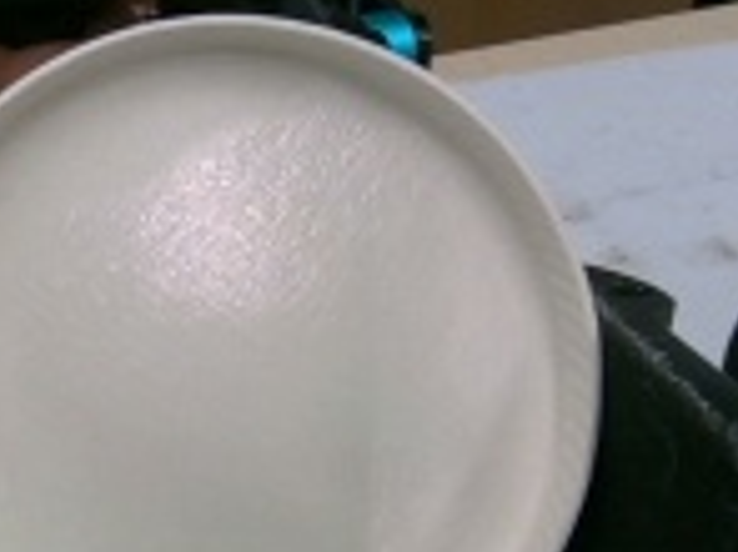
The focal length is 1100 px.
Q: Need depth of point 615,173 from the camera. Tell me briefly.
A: Estimated at 50.4cm.
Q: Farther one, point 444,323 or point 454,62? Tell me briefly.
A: The more distant is point 454,62.
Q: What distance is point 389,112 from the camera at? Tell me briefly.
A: Depth: 9.8cm.
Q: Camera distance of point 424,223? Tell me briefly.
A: Depth: 9.7cm.
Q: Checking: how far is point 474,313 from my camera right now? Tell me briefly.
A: About 9.6cm from the camera.
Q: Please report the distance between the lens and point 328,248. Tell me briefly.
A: It's 9.5cm away.
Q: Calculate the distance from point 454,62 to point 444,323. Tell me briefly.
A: About 54.7cm.
